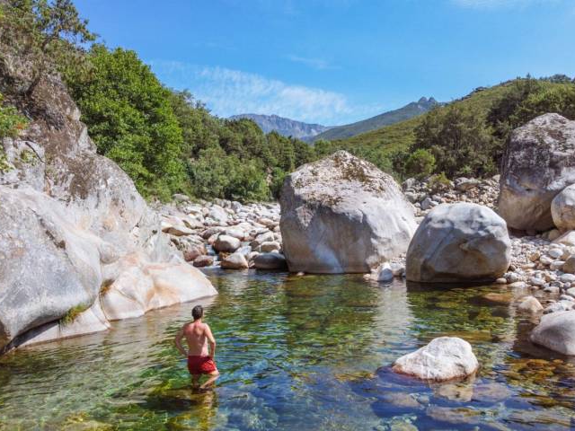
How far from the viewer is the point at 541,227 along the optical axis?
23977 mm

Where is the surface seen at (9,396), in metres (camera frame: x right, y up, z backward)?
(-5.06, -3.30, -8.46)

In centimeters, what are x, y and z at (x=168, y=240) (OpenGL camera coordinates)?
(-566, -118, -2216)

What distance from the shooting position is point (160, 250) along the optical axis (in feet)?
65.1

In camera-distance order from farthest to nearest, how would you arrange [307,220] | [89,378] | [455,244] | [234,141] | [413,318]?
[234,141] > [307,220] > [455,244] > [413,318] > [89,378]

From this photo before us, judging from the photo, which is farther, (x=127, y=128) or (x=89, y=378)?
(x=127, y=128)

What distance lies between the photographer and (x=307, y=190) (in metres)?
24.3

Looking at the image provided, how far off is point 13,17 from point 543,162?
98.9 ft

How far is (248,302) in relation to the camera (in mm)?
17380

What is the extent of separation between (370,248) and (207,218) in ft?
67.5

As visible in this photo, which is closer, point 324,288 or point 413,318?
point 413,318

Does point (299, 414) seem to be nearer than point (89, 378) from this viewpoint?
Yes

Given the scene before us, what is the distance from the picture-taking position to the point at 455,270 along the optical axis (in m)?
18.8

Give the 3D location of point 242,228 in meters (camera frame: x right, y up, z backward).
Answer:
(-3.39, -0.97, -34.85)

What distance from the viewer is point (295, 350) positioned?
36.7 ft

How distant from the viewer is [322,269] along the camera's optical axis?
2362 cm

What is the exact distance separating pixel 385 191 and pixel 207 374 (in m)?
17.2

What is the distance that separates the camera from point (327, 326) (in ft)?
44.1

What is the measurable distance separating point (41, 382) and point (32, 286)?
2.76 metres

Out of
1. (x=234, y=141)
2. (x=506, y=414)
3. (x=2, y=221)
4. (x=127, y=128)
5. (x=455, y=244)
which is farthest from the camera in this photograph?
(x=234, y=141)

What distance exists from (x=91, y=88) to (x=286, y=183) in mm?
16713

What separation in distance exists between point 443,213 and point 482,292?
3.60 m

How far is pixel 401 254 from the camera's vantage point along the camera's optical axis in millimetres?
23373
